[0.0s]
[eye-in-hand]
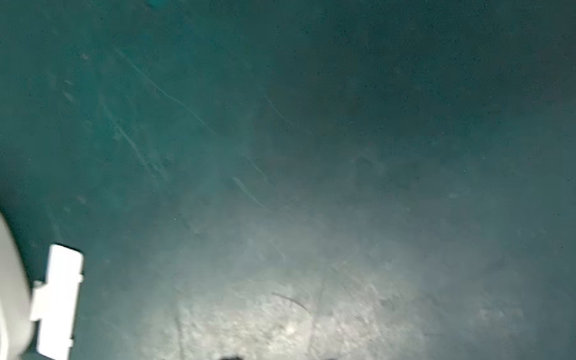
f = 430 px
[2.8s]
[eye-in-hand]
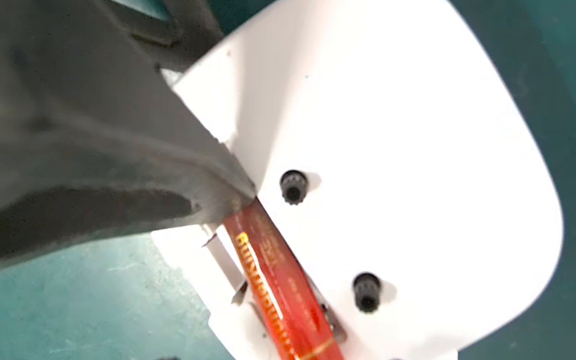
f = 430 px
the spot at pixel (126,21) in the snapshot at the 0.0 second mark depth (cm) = 19.9
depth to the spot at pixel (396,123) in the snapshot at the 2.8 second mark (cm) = 10.5
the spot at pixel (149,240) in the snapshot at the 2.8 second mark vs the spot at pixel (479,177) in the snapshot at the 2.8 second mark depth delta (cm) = 5.3
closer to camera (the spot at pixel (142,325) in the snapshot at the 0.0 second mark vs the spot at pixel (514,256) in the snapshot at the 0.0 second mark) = spot at pixel (514,256) in the snapshot at the 0.0 second mark
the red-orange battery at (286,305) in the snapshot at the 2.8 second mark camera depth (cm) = 11.2
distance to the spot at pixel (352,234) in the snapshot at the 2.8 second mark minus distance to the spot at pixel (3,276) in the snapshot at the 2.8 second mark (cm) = -5.7
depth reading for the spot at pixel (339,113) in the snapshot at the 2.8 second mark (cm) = 10.6
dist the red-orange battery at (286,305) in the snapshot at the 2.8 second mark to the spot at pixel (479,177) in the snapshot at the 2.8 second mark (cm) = 5.5
